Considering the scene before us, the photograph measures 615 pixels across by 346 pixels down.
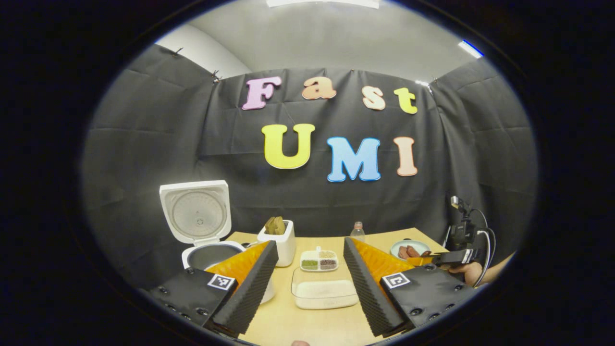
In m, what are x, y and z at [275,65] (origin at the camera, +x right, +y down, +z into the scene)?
(-0.615, -2.361, 2.162)

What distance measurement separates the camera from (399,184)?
94.5 centimetres

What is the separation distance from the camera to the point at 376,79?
91.4 centimetres

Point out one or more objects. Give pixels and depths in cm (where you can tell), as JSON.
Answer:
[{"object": "white toaster", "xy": [278, 242]}, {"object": "rice cooker", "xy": [204, 240], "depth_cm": 43.5}]

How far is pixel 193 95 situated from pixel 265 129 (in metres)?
0.733

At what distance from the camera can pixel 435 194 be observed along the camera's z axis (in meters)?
0.799

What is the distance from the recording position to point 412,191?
93.5 centimetres

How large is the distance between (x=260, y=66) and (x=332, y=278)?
3.474m

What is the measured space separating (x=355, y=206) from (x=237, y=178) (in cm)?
84.0

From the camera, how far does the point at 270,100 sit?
3.236 ft

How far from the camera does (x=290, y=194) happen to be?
996 mm

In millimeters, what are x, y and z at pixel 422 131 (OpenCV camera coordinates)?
(882, -379, 887)

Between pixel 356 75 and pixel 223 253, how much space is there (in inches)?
59.91

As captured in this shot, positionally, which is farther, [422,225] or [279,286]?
[422,225]

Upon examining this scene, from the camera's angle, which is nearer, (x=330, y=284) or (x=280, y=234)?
(x=330, y=284)

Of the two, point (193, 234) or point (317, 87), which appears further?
point (317, 87)

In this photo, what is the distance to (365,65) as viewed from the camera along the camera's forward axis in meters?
1.888

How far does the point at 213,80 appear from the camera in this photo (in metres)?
0.962
